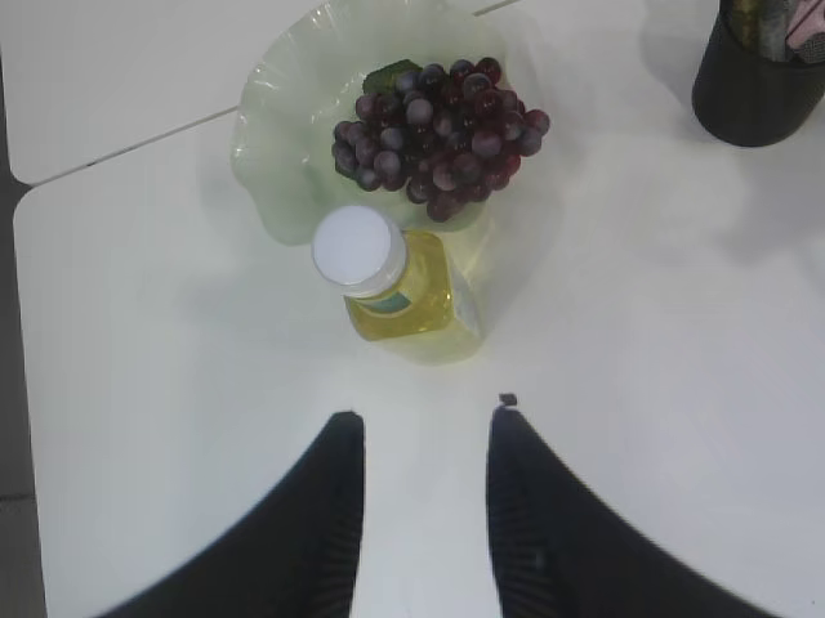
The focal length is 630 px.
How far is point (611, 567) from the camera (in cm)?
7.1
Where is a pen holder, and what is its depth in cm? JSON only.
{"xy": [752, 99], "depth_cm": 40.0}
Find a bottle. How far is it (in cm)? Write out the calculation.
Pixel: (407, 299)
Opposite edges: (349, 317), (446, 255)
Span in pixels = √((446 - 349)² + (317 - 255)²) = 115 px
Real span ≈ 6.3 cm
Distance = focal length · real span / span in pixels = 630 · 6.3 / 115 = 34.5 cm
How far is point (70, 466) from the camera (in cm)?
52.5
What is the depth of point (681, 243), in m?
0.446
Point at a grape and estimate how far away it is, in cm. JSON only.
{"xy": [485, 140], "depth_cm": 39.2}
